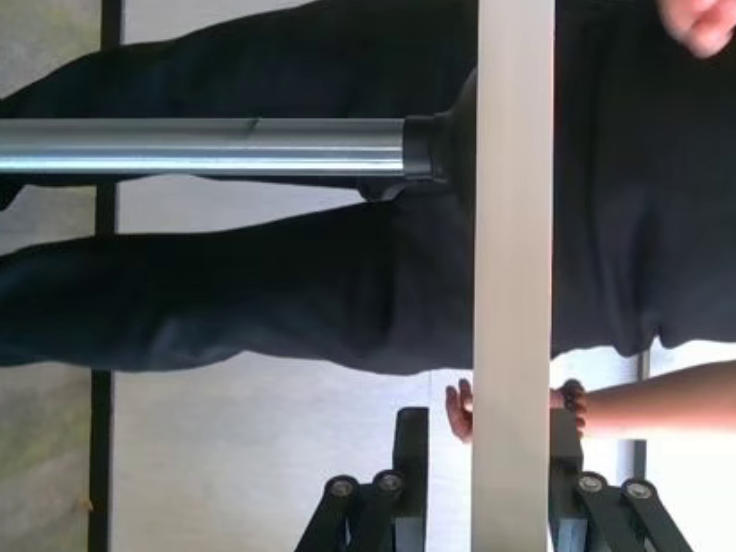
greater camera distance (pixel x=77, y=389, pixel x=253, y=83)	pixel x=77, y=389
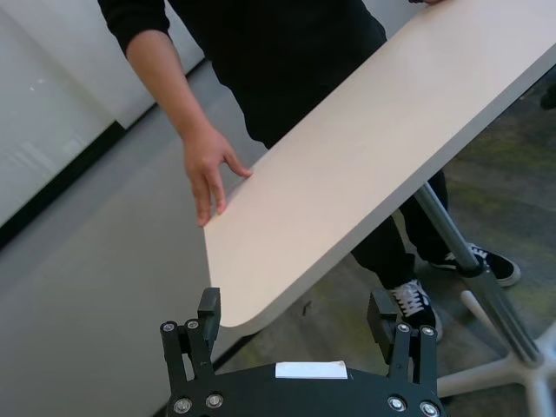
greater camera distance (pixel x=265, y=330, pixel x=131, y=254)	pixel x=265, y=330
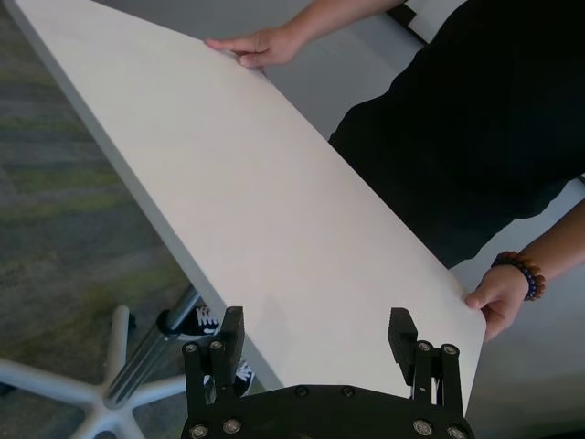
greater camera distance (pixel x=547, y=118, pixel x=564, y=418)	pixel x=564, y=418
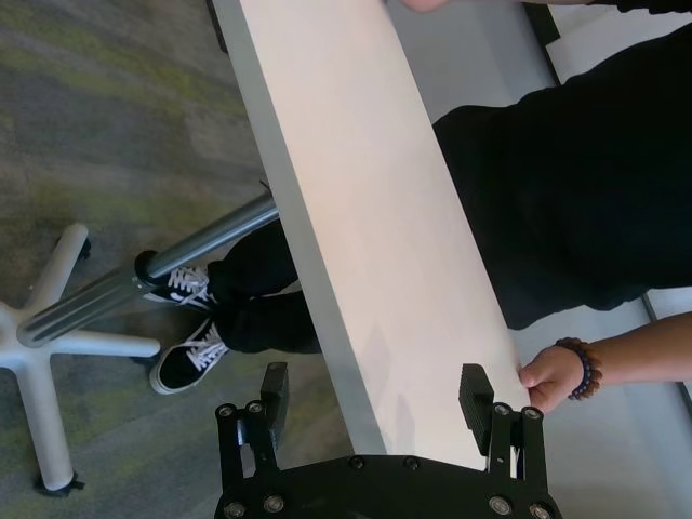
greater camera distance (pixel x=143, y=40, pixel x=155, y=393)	pixel x=143, y=40
